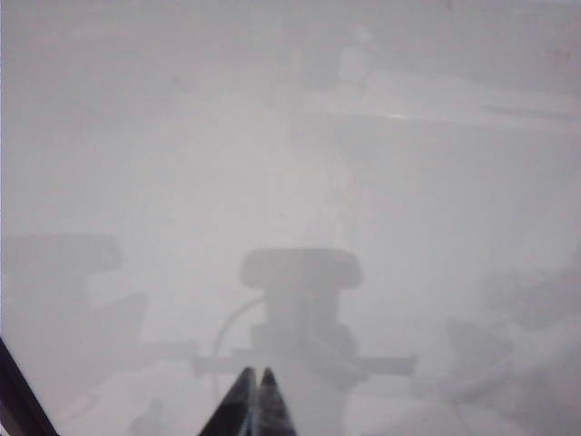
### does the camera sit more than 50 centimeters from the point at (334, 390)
no

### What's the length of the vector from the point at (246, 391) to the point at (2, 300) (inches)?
approximately 10.6 inches

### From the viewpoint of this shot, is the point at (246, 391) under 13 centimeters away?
yes

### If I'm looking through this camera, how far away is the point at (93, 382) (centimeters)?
approximately 30.0 centimeters

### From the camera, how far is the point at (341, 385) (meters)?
approximately 0.302 meters

